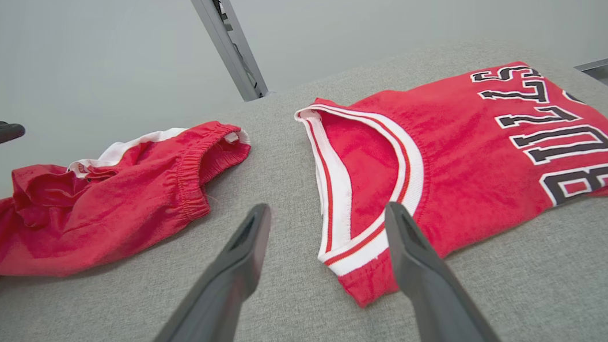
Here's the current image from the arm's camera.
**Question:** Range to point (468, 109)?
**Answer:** 7.9 inches.

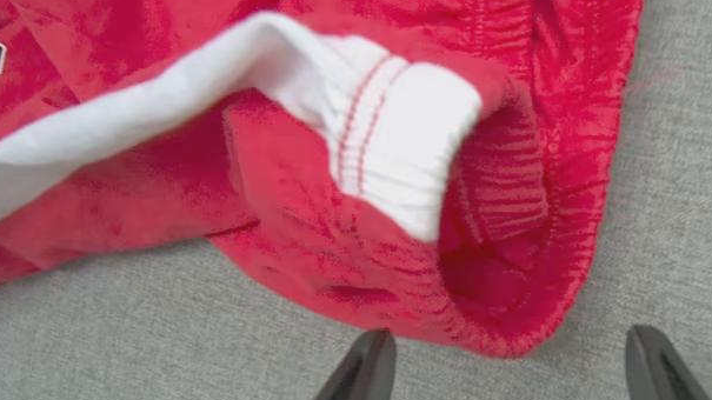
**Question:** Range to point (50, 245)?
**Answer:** 7.8 inches.

